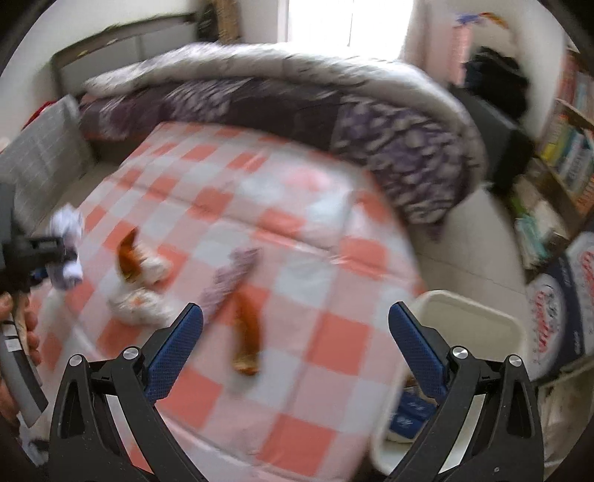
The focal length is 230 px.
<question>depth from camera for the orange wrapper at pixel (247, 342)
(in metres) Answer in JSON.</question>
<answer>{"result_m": 0.196}</answer>
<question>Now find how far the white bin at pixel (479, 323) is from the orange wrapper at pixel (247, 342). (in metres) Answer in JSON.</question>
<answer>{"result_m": 0.302}</answer>
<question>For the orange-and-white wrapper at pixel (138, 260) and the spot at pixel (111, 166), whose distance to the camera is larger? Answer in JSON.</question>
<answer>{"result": "spot at pixel (111, 166)"}</answer>
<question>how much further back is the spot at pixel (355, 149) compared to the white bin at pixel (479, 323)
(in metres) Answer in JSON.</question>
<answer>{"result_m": 0.184}</answer>
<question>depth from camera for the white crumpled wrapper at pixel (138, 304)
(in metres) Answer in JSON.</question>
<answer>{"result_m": 0.188}</answer>
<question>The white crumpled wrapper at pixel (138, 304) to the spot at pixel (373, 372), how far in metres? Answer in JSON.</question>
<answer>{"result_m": 0.246}</answer>
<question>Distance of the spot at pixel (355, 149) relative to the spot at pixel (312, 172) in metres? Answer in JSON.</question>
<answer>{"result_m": 0.116}</answer>
